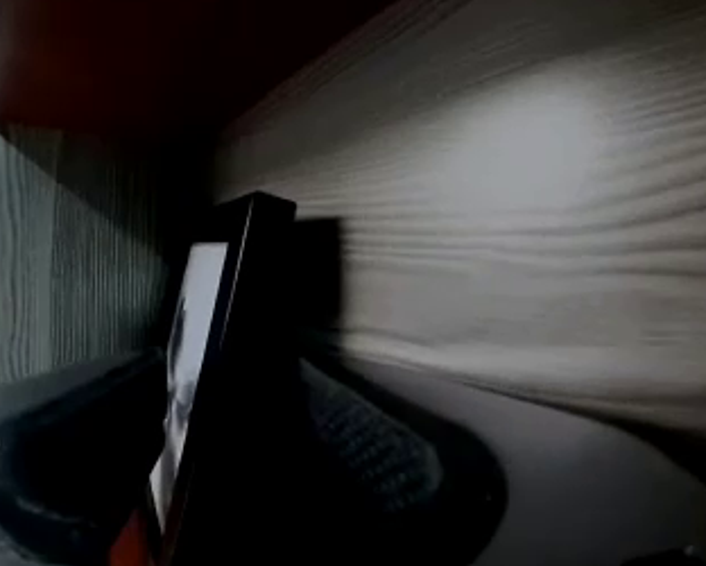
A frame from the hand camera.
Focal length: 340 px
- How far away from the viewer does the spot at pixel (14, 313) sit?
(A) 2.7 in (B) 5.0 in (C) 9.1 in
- (B) 5.0 in
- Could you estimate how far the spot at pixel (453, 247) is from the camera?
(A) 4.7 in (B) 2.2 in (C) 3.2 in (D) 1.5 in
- (C) 3.2 in
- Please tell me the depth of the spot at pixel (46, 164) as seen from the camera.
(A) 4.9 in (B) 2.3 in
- (A) 4.9 in
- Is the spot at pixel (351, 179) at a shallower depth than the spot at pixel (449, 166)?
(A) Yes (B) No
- (B) No
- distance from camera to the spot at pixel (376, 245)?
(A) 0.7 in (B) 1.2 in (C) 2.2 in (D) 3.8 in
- (D) 3.8 in
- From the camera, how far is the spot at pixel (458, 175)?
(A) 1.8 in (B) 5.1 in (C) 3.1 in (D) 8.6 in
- (C) 3.1 in
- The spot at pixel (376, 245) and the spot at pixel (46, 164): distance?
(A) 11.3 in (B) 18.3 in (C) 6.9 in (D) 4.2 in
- (C) 6.9 in
